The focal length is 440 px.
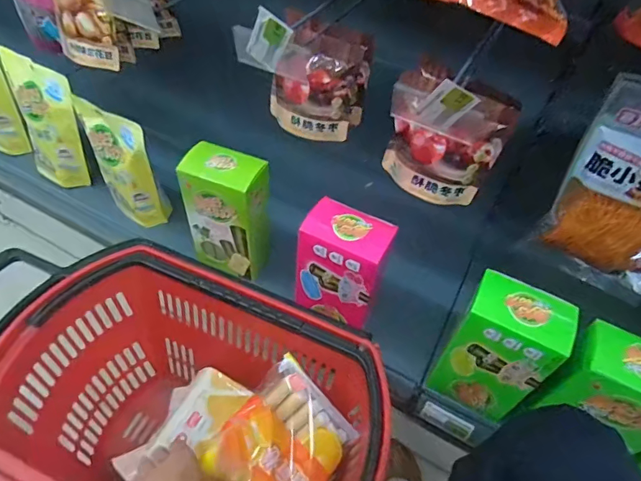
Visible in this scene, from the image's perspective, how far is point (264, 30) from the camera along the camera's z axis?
500 mm

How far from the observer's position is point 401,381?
0.73 m

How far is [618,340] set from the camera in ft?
1.74

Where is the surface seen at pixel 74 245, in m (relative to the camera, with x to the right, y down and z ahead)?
(-0.572, 0.012, 1.034)

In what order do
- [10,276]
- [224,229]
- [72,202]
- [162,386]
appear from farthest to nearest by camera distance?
[72,202] → [162,386] → [224,229] → [10,276]

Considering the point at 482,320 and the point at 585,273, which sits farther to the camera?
the point at 585,273

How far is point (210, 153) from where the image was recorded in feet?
2.24

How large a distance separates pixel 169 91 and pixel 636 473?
0.92 m

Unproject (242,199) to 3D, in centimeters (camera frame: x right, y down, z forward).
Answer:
(-11.6, -6.2, 66.3)

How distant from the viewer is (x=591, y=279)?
62.8 centimetres

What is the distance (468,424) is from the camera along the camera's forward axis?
70.0cm

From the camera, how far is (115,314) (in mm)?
673

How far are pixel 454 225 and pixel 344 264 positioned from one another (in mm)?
407

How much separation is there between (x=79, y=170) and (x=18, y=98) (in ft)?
0.54

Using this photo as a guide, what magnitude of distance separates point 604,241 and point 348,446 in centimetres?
42.9

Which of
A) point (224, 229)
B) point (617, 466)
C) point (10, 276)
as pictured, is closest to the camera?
point (617, 466)

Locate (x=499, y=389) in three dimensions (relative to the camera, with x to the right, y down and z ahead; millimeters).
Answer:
(251, 208, 621)

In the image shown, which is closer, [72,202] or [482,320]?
[482,320]

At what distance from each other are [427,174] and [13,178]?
2.849ft

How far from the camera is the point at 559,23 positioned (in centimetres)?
43.7

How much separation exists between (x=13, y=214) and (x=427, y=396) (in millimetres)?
1015

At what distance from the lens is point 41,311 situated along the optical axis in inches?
22.41
